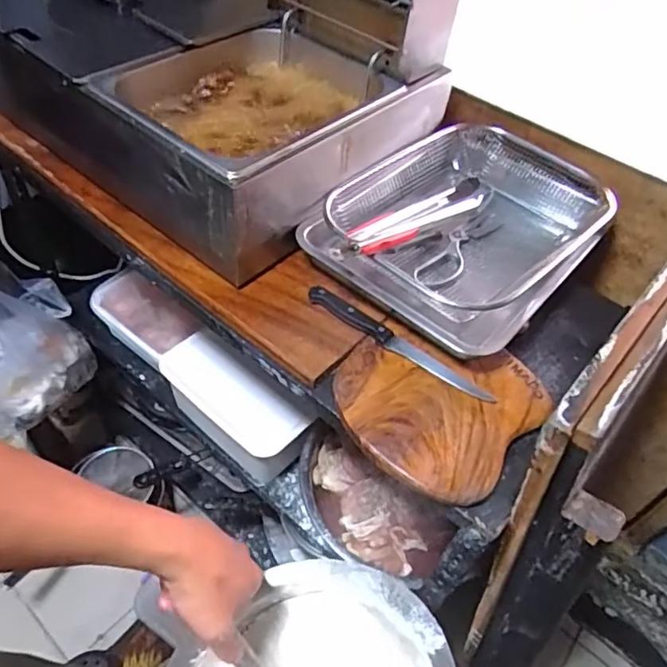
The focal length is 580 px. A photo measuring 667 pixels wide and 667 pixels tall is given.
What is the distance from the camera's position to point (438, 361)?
658 millimetres

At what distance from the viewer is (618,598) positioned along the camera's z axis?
4.082ft

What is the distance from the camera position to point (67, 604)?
1331mm

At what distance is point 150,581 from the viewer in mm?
1213

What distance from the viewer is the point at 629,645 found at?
1337 mm

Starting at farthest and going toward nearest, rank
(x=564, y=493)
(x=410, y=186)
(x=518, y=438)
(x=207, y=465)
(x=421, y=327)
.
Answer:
(x=207, y=465) → (x=410, y=186) → (x=421, y=327) → (x=518, y=438) → (x=564, y=493)

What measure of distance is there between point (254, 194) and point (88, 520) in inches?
14.49

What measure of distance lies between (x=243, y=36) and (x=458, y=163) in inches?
14.92

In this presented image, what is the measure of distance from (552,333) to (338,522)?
42.1cm

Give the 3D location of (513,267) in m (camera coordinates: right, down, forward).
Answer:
(0.247, -0.091, 0.789)

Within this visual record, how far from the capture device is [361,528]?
877 mm

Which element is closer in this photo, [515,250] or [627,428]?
[515,250]

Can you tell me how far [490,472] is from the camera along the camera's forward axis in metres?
0.575

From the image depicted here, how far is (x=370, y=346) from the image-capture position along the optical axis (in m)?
0.669

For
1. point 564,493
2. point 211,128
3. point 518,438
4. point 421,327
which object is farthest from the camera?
point 211,128

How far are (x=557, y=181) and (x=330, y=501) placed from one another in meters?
0.596

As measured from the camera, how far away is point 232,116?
782 millimetres

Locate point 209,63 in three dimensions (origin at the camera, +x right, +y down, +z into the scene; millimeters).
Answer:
(-181, -395, 842)

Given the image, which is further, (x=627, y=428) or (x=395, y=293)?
(x=627, y=428)

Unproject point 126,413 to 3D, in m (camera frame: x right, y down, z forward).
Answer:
(-0.532, 0.205, 1.479)

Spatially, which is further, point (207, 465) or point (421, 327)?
point (207, 465)

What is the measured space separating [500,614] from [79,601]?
1040mm

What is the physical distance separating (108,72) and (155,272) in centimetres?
25.5
